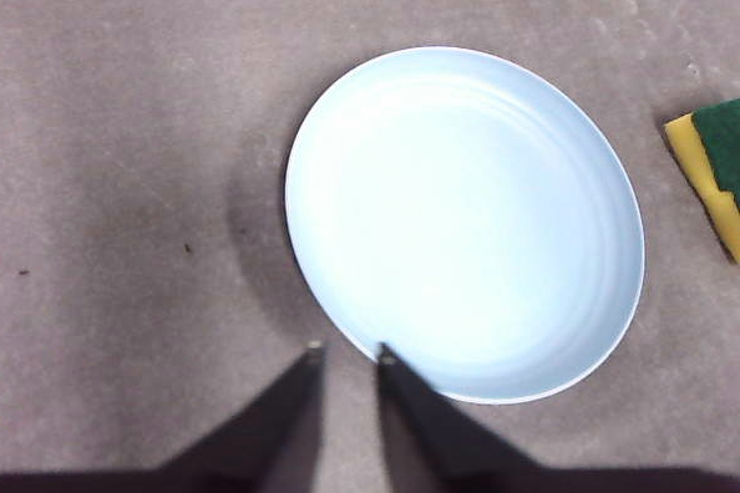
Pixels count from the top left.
- Hey, is the hand aimed at the plate @ column 464, row 215 to within about 4 centimetres? Write 1 for yes and 0 for no.
- 0
- Tell me how far the end effector's fingertips are from the sponge @ column 705, row 137. Answer in cm.
- 33.3 centimetres.
- How far forward along the gripper's pointing direction does the plate @ column 464, row 215 sit relative to the gripper's fingertips in cm?
- I'd say 19.7 centimetres.
